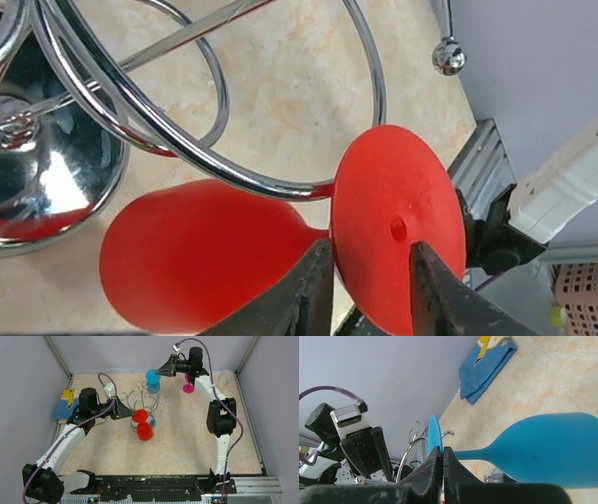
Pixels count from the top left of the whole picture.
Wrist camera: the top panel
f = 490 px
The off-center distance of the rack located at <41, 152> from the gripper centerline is 0.195 m left.
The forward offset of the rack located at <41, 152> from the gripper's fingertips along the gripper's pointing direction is 0.115 m.
